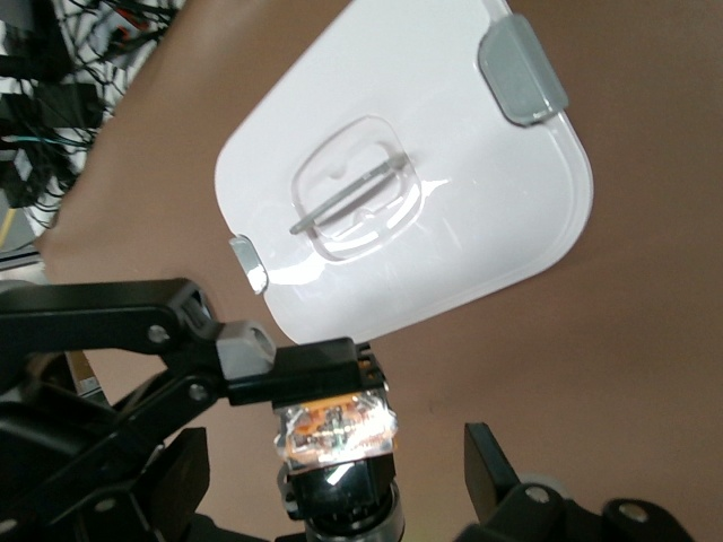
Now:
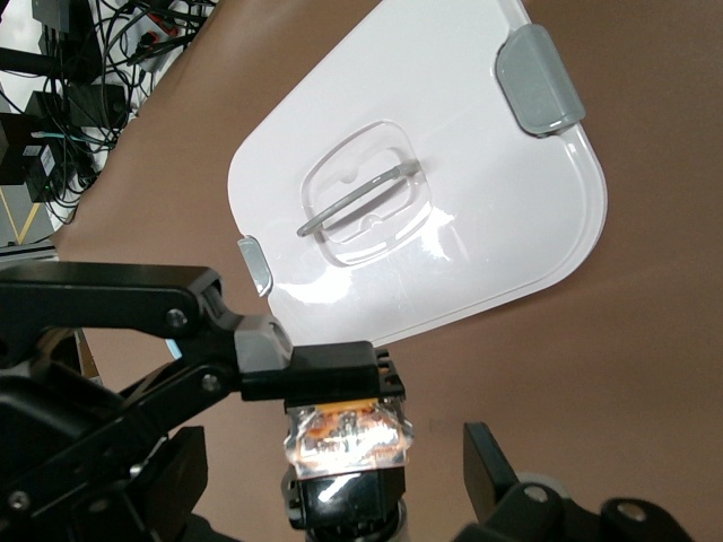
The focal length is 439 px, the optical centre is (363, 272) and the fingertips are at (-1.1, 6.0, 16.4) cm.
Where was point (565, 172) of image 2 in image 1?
[551, 159]
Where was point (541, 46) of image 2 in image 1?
[523, 37]
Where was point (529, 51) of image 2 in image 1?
[511, 42]
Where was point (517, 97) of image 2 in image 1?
[502, 88]
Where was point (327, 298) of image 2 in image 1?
[322, 293]
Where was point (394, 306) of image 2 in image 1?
[390, 297]
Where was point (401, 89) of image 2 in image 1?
[385, 83]
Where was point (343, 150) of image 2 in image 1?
[331, 146]
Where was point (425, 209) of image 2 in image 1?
[415, 201]
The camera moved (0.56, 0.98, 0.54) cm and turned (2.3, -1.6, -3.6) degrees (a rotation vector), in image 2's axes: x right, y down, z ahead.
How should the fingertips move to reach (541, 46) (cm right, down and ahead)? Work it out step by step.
Same point in image 1: (523, 37)
Lens distortion: small
Without the rotation = (523, 37) rotated by (-2.3, 1.6, 3.6) degrees = (548, 67)
Disparity in y = 67 - 46 = 21 px
Pixels from centre = 67 - 272 = -205 px
Depth = (focal length · move down - pixels from centre · move ahead) / disparity = (439 · 0.98 - (-205) · 0.54) / 21 = (430.22 - (-110.7)) / 21 = 540.92 / 21 = 25.8 cm
Right of the camera ≈ 10.6 cm
Down from the camera ≈ -13.5 cm
Offset = (right, down, depth) - fingertips = (10.6, -13.5, 25.8) - (-1.1, 6.0, 16.4) = (11.7, -19.5, 9.4) cm
Is that point where the fingertips would close? no
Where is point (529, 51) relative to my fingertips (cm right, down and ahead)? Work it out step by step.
Same point in image 1: (511, 42)
Lens distortion: small
Without the rotation = (511, 42) rotated by (-2.3, 1.6, 3.6) degrees = (535, 72)
Disparity in y = 72 - 51 = 21 px
Pixels from centre = 72 - 272 = -200 px
Depth = (focal length · move down - pixels from centre · move ahead) / disparity = (439 · 0.98 - (-200) · 0.54) / 21 = (430.22 - (-108)) / 21 = 538.22 / 21 = 25.6 cm
Right of the camera ≈ 9.8 cm
Down from the camera ≈ -13.1 cm
Offset = (right, down, depth) - fingertips = (9.8, -13.1, 25.6) - (-1.1, 6.0, 16.4) = (10.9, -19.1, 9.2) cm
Is that point where the fingertips would close? no
